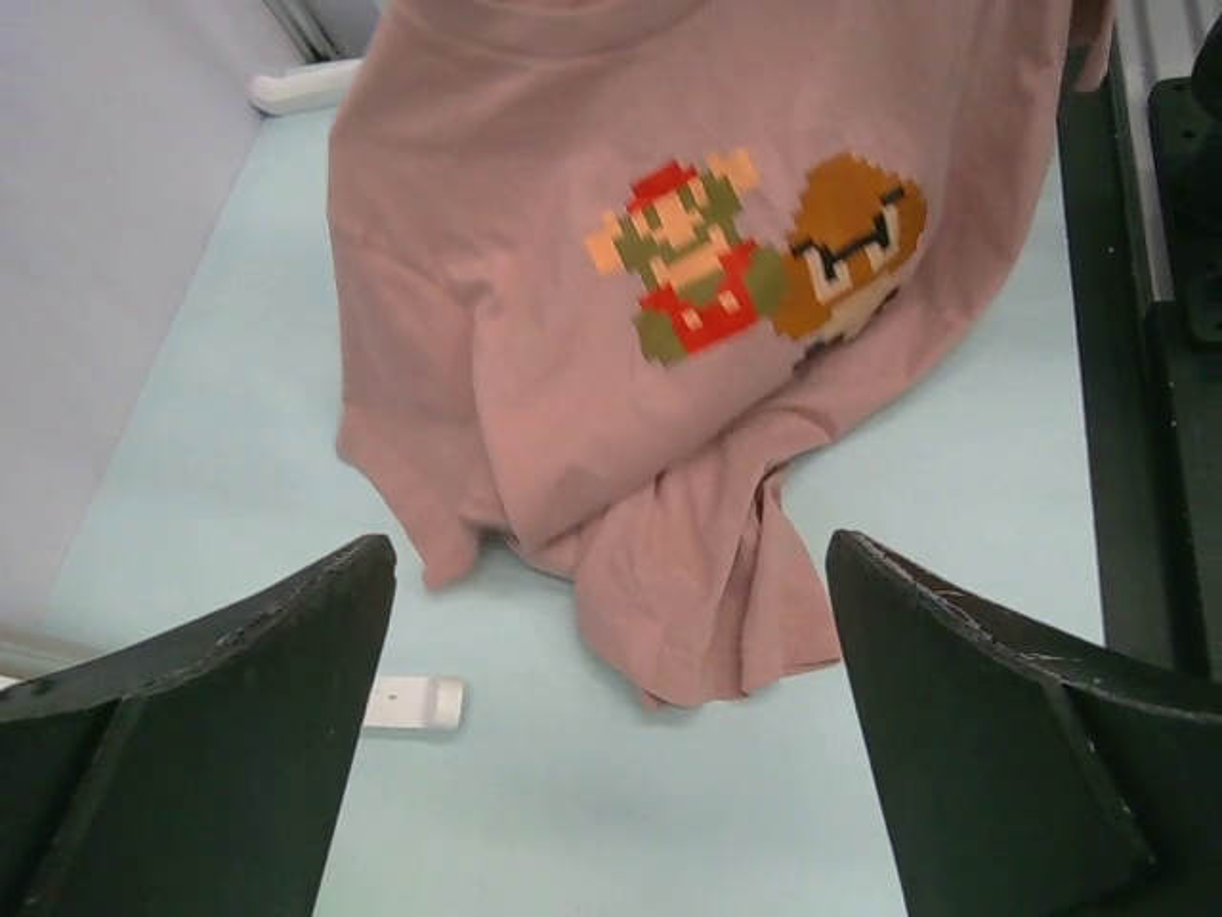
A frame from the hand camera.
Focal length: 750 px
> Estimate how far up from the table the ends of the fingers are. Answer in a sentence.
I'd estimate 282 mm.
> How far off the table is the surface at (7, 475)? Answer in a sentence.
It's 63 mm up.
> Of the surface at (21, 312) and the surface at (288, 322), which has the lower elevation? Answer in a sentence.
It's the surface at (288, 322).
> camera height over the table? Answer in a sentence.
The camera is at 420 mm.
